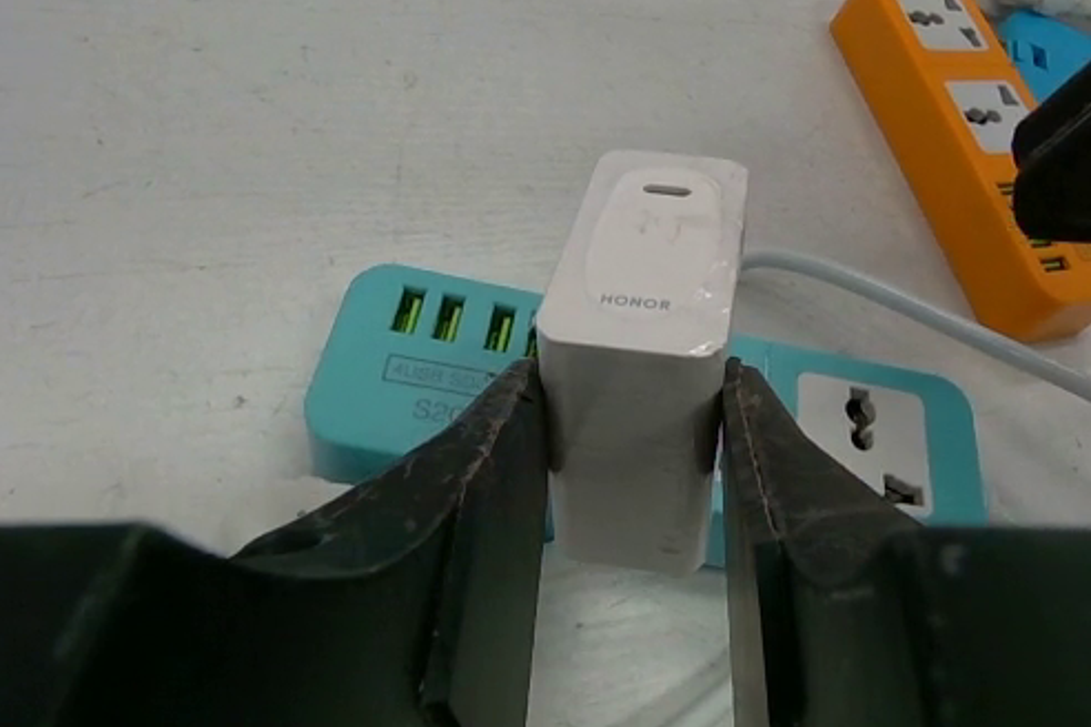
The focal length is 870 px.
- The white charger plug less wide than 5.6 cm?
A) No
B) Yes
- B
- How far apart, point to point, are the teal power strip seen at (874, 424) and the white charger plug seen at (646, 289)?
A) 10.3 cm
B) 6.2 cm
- A
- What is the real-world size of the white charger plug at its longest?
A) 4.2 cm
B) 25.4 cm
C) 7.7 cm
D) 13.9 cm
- C
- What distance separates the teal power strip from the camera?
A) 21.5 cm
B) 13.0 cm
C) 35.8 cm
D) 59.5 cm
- A
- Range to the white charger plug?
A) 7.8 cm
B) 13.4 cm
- B
